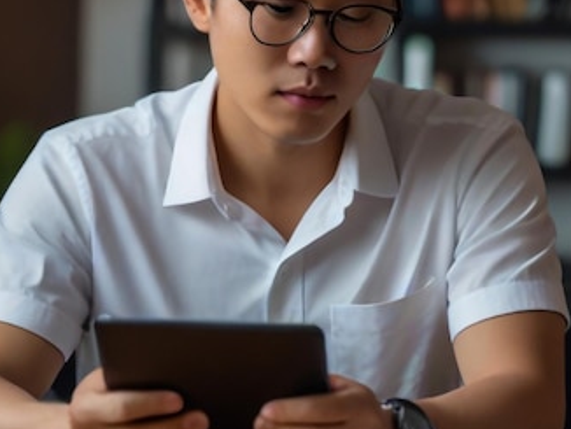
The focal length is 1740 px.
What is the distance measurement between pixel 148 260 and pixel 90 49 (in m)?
3.10

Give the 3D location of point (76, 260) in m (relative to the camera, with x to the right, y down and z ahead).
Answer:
(-0.23, 0.05, 1.96)

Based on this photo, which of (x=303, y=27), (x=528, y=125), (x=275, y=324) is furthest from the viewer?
(x=528, y=125)

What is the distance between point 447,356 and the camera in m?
2.00

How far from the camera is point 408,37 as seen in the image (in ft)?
15.9

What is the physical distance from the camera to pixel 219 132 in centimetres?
204

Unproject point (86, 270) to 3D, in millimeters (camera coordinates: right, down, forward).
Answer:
(-223, 63, 1974)

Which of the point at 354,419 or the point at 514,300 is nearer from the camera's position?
the point at 354,419

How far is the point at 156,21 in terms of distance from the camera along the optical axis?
4845 millimetres

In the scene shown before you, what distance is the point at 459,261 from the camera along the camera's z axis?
193cm

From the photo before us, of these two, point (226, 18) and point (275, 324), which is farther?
point (226, 18)

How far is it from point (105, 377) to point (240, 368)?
12 cm

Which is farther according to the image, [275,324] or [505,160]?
[505,160]

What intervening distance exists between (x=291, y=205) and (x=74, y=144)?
0.84 feet

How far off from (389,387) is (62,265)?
1.29ft

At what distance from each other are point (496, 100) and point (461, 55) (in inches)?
8.9

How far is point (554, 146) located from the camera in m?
4.84

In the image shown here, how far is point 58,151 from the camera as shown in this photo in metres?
1.99

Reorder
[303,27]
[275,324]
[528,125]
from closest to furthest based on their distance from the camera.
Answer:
[275,324] < [303,27] < [528,125]

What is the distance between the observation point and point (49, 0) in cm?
501

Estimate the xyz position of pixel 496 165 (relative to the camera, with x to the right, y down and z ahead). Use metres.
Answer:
(0.24, -0.06, 2.00)

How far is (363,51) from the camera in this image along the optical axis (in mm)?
1817

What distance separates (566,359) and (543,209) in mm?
172
